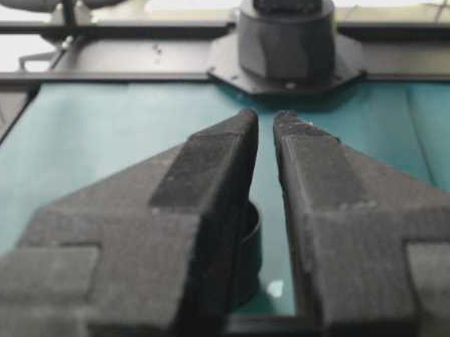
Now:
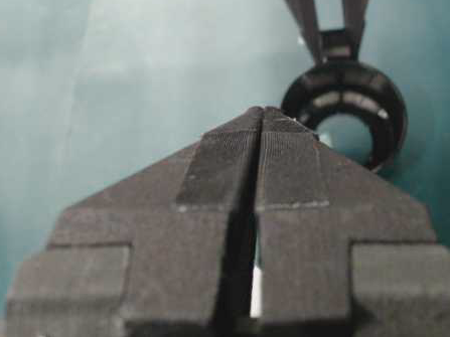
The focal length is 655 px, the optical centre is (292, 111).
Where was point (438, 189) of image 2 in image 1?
out of view
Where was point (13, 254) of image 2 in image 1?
out of view
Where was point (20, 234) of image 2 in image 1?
out of view
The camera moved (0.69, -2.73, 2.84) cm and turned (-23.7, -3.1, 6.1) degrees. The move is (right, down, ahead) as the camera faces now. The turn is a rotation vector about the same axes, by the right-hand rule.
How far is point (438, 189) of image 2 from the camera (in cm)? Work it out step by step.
In image 1: out of view, so can't triangulate
Depth by eye ≈ 40.7 cm
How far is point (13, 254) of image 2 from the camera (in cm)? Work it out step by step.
In image 1: out of view, so can't triangulate
Depth by eye ≈ 41.1 cm
